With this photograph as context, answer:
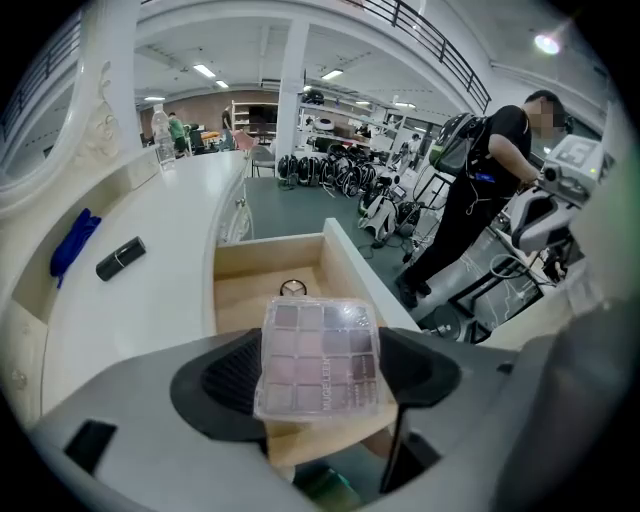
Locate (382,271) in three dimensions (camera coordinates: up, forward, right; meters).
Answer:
(-0.137, 1.301, 0.579)

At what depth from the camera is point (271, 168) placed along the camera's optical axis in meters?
2.366

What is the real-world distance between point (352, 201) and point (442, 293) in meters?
1.685

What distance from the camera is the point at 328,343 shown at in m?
0.090

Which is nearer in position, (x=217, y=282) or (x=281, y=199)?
(x=217, y=282)

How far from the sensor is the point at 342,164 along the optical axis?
2.181 meters

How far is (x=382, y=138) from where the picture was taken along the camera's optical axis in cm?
243.6

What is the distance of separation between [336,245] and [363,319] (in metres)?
0.177

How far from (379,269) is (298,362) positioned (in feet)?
4.434

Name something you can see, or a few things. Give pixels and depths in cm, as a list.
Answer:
- open drawer (250, 293): 27.0 cm
- eyeshadow palette (321, 350): 8.7 cm

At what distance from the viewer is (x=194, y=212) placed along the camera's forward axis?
19.7 cm

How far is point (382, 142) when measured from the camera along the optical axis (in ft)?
8.124

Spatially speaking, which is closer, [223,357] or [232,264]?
[223,357]

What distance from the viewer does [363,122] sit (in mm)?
2226

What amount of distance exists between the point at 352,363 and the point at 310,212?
5.729 feet

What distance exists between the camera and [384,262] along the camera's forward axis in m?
1.382

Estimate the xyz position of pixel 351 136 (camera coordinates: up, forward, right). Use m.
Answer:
(2.097, 2.192, 0.575)

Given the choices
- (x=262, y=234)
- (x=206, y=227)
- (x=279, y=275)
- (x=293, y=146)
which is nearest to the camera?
(x=206, y=227)
